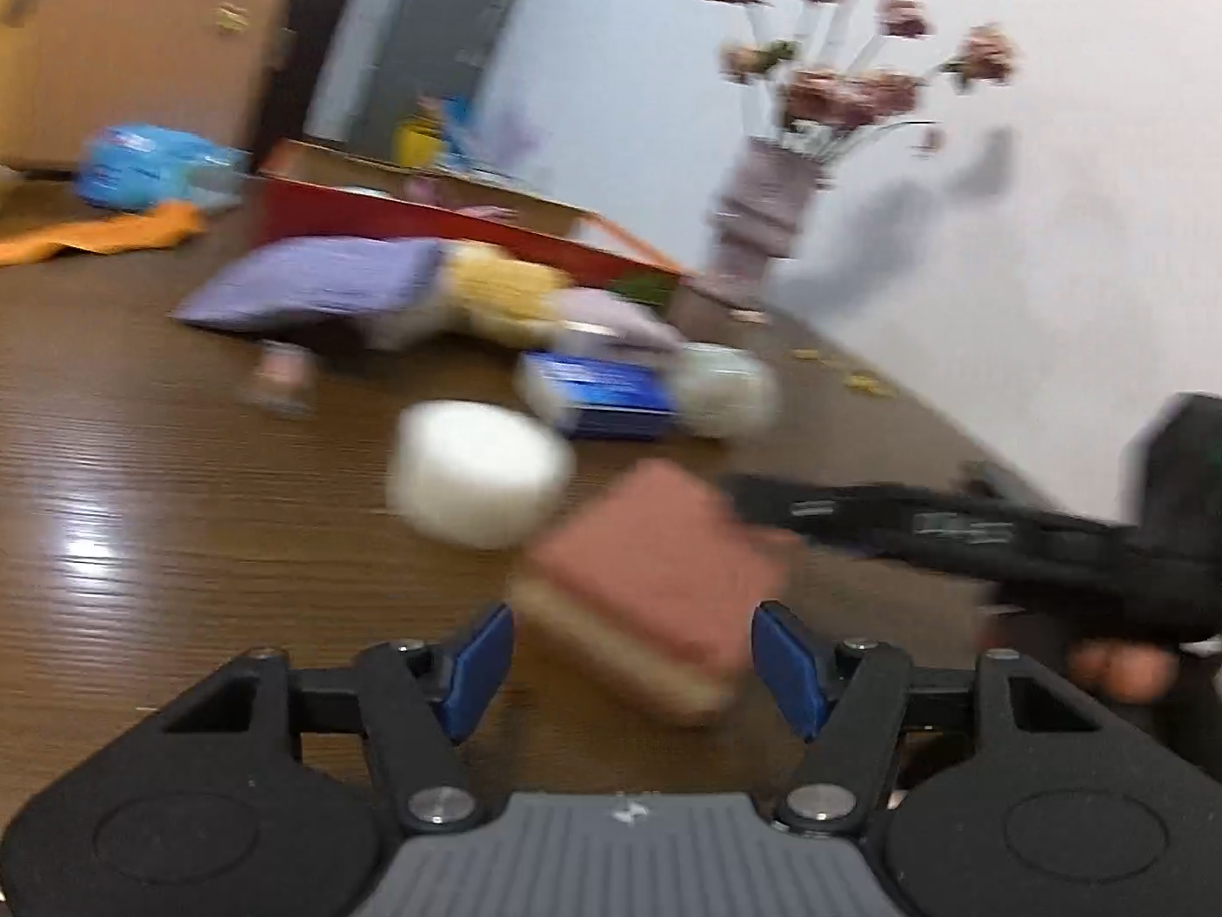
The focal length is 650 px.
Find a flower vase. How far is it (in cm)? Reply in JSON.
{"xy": [759, 210], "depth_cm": 80.9}
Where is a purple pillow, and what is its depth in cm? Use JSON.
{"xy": [281, 284], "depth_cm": 28.3}
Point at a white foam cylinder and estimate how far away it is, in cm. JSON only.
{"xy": [479, 477], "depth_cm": 21.2}
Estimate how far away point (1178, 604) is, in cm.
13.2
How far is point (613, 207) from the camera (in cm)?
160.6
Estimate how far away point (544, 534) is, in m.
0.251
